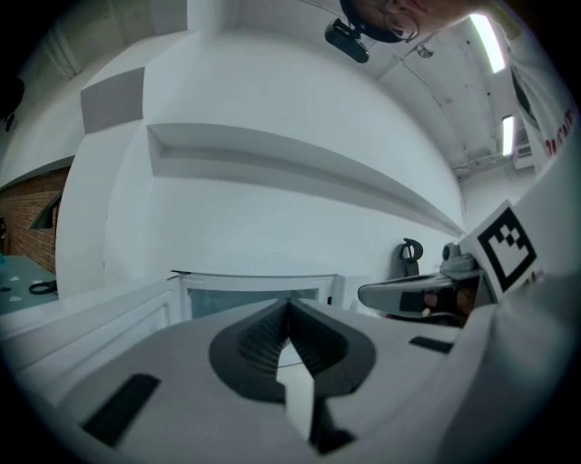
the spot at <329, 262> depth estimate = 656 millimeters
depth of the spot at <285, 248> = 586 millimeters
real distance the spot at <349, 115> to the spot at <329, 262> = 809 millimeters
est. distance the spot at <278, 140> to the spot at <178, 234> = 538 millimeters
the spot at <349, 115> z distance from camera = 584 millimeters
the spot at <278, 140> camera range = 481 millimeters
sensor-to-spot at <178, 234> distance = 449 millimeters
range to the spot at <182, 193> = 463 millimeters
